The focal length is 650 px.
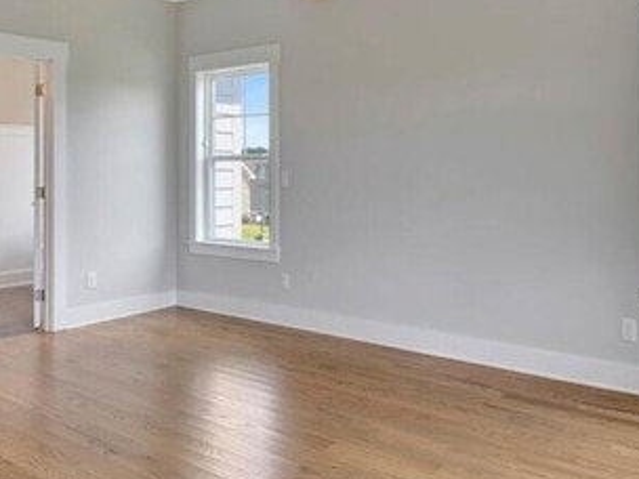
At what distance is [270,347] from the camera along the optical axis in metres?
4.64

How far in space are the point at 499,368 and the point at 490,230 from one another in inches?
33.3

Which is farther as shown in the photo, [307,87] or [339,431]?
[307,87]

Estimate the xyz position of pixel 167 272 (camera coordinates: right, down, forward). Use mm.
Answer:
(-1323, 261, 6067)

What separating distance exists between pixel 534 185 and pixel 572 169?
254 mm

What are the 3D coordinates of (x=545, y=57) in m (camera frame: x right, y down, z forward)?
(1.33, -1.07, 3.58)

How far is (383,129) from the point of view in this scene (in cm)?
444

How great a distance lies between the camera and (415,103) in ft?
13.9

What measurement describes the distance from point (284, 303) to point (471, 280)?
1.70 meters

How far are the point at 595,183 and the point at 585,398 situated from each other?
116 centimetres

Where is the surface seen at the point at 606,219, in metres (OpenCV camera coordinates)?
(1.60, -0.11, 3.44)

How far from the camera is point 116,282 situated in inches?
225

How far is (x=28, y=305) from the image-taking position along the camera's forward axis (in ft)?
20.9

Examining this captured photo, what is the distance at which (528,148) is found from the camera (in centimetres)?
372

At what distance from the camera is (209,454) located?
3.01 meters

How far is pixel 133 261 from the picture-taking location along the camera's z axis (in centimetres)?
580

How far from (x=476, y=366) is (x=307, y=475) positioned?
5.43 ft

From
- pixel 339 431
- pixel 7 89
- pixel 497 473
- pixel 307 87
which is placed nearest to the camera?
pixel 497 473

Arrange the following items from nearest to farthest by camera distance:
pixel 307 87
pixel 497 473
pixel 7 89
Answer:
1. pixel 497 473
2. pixel 307 87
3. pixel 7 89

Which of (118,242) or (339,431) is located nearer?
(339,431)

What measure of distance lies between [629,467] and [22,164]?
264 inches

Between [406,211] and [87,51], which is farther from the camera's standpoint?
[87,51]

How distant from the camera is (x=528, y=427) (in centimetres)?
311
